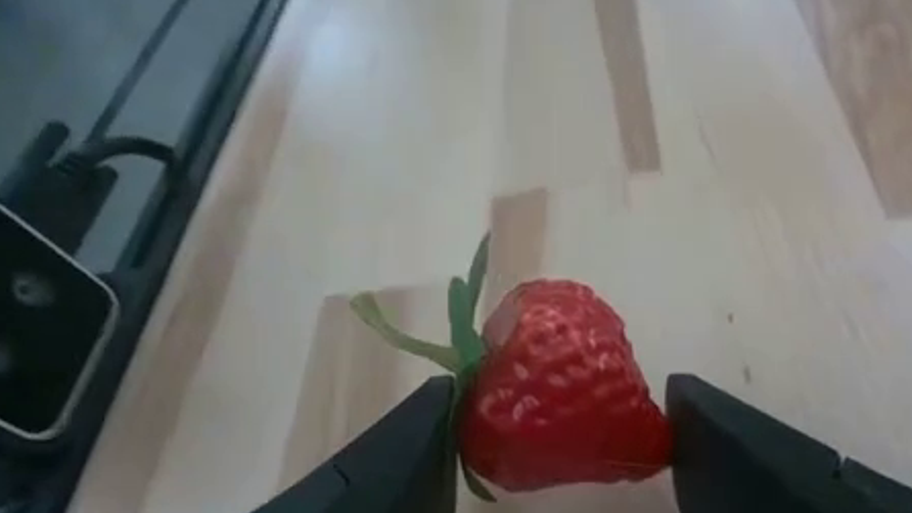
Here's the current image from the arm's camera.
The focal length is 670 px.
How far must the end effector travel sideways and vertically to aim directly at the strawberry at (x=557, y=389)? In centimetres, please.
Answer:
0.2 cm left, then 0.7 cm up.
